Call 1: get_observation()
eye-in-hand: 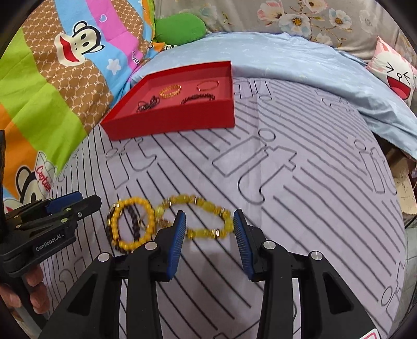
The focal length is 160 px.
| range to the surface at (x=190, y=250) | 0.146 meters |
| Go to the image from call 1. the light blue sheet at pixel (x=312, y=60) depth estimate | 0.379 meters |
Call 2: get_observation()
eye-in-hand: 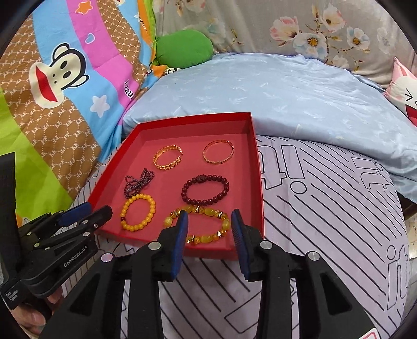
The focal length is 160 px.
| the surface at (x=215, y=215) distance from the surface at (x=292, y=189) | 0.115 meters |
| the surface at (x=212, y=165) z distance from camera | 0.267 meters |
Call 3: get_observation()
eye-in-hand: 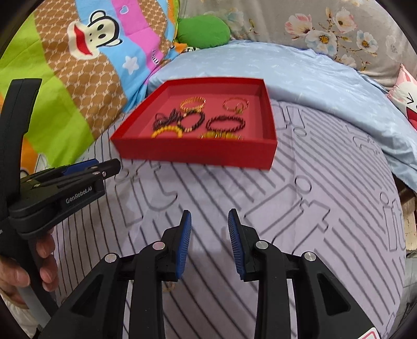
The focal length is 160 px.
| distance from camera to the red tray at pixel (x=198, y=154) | 0.207 meters |
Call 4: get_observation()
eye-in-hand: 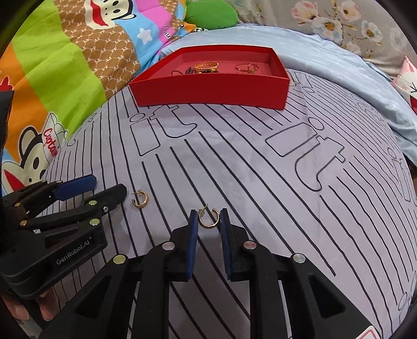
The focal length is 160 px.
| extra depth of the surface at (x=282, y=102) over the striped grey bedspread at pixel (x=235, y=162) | 0.030 meters |
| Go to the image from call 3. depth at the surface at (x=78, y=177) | 0.092 meters |
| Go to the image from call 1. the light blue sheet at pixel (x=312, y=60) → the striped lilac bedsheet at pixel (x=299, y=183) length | 0.547 meters |
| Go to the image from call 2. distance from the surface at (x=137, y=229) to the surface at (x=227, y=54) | 1.025 meters |
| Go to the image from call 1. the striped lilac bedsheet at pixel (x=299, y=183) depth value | 0.166 meters |
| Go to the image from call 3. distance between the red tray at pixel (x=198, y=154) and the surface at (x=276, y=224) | 0.128 meters |
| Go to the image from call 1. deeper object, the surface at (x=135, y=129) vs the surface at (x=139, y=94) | The surface at (x=139, y=94) |
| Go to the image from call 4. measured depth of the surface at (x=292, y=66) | 0.296 meters |
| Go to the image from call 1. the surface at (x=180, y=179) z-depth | 0.197 meters |
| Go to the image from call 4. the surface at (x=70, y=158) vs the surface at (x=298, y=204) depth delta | 0.075 meters |
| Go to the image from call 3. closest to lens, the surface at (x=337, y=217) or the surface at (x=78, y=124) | The surface at (x=337, y=217) |
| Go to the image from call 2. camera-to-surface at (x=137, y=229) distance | 0.202 meters |
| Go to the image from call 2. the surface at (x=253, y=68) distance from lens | 0.557 meters |
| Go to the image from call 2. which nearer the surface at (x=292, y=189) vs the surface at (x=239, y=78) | The surface at (x=292, y=189) |
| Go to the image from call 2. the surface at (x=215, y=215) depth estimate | 0.200 meters |
